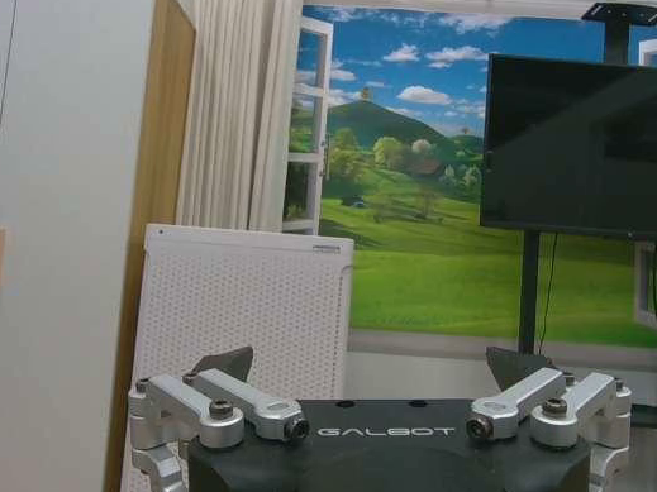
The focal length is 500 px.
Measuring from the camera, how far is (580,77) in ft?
5.17

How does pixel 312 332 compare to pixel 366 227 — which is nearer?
pixel 312 332

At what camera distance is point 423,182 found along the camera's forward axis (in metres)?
1.86

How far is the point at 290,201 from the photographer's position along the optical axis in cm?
188.3

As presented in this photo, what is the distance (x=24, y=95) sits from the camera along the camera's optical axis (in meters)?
1.43

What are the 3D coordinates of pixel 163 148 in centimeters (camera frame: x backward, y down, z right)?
(-159.5, -30.9, -52.0)

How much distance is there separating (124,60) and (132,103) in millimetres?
128

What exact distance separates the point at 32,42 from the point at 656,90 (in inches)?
75.62

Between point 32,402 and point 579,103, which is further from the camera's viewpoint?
point 579,103

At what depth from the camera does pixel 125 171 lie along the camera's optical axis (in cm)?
140.7

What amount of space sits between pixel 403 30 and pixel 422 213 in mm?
709

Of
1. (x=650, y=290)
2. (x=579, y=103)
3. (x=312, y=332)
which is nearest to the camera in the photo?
(x=312, y=332)

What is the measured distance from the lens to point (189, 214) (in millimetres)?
1738

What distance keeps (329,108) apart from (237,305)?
36.16 inches

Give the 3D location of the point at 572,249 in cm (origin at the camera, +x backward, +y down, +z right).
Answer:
(-180.8, 1.4, 90.2)

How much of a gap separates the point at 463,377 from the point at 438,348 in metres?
0.14

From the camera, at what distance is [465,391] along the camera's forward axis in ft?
5.92

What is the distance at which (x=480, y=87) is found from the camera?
1860mm

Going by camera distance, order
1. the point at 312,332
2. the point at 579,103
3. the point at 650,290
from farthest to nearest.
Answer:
the point at 650,290 → the point at 579,103 → the point at 312,332

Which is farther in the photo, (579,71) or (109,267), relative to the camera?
(579,71)

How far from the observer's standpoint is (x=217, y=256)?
1.34 meters

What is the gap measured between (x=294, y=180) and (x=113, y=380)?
3.019 feet

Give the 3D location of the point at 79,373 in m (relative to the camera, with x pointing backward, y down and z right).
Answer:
(-1.382, 0.349, -0.679)
